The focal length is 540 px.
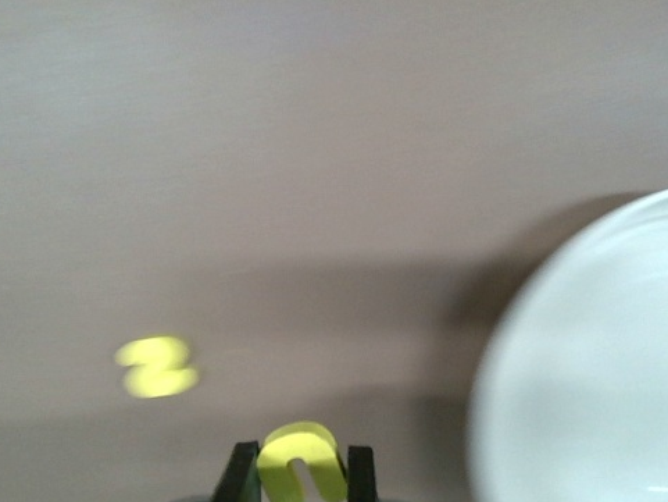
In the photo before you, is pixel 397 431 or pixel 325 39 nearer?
pixel 325 39

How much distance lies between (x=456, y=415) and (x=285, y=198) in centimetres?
12.0

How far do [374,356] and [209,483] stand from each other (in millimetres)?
90

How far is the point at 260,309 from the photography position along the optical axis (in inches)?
8.69

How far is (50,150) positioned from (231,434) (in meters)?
0.134

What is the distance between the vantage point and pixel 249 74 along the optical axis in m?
0.210

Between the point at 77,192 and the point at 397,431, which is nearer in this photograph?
the point at 77,192

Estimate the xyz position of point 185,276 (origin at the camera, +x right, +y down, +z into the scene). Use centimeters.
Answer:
(-6.0, 1.0, 21.6)

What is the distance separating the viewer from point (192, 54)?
208mm

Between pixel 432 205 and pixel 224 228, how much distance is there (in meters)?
0.085

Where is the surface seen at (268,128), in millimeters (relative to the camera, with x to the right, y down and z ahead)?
(-25, -47, 213)

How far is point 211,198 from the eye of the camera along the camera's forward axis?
0.702 feet

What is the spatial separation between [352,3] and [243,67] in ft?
0.158

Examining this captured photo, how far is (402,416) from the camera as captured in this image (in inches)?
9.11

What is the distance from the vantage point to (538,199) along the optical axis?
22.6 cm

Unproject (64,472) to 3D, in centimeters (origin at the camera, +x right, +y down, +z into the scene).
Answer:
(-11.3, 9.3, 22.0)

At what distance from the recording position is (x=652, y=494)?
9.58 inches

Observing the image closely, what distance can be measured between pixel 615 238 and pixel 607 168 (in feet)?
0.103

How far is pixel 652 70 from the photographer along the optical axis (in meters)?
0.225

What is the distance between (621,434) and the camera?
0.237 m
